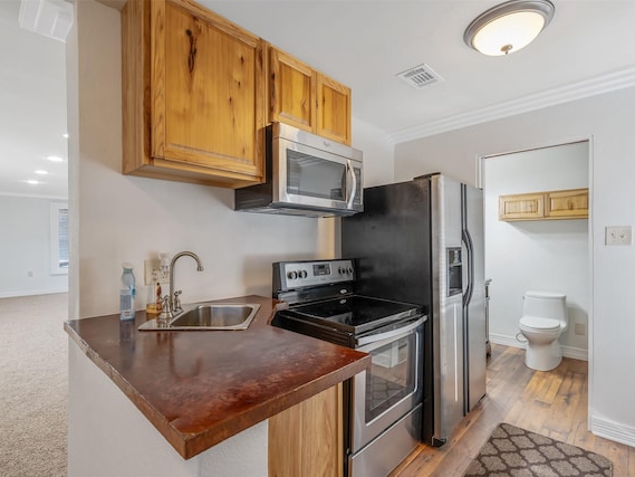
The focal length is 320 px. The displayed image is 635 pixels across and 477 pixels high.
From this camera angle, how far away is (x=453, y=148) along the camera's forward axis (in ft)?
9.75

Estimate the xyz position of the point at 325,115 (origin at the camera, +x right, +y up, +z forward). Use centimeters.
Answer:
(5, 78, 203)

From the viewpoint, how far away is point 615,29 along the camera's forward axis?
1.72 meters

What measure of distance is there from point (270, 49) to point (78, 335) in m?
1.60

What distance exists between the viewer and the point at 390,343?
1.78 meters

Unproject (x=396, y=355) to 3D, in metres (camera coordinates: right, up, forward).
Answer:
(0.46, -0.68, 1.85)

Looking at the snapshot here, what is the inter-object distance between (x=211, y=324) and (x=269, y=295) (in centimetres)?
53

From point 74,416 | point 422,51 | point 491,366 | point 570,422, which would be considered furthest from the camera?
point 491,366

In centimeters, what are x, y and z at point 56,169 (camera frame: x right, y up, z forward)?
(-384, 102, 455)

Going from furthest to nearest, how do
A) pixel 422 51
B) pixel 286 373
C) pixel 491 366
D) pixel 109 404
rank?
pixel 491 366, pixel 422 51, pixel 109 404, pixel 286 373

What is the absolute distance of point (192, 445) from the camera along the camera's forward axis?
55cm

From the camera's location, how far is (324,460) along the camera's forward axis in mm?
1333

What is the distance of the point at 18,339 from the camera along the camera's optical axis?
3965 millimetres

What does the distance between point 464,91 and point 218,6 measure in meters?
1.80

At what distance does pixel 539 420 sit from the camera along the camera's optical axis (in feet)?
7.73

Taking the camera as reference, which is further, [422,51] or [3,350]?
[3,350]

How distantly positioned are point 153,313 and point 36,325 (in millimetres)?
4679

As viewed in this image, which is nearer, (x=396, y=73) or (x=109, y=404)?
(x=109, y=404)

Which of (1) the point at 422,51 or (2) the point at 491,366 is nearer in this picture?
(1) the point at 422,51

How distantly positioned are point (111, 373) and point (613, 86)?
3.22 meters

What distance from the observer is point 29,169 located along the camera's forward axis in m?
4.53

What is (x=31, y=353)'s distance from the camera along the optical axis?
350 centimetres

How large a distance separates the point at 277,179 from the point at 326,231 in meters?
1.07
